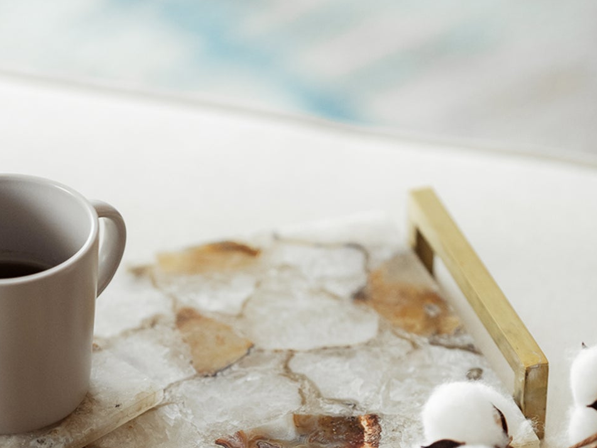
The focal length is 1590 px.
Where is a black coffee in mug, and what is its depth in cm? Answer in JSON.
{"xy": [0, 267], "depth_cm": 69.1}
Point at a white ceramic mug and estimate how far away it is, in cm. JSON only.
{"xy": [5, 297], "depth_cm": 63.4}
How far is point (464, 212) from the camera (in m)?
0.88
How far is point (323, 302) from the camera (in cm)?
78.8
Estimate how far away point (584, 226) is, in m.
0.86
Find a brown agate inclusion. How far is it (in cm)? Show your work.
Pixel: (311, 445)
Edge pixels: (220, 445), (379, 440)
Apparent span = √((379 − 220)² + (445 − 440)²) = 159 px
True span ≈ 7.1 cm
Distance from the camera = focal length × true span ÷ apparent span = 1590 × 7.1 ÷ 159 = 71.0 cm
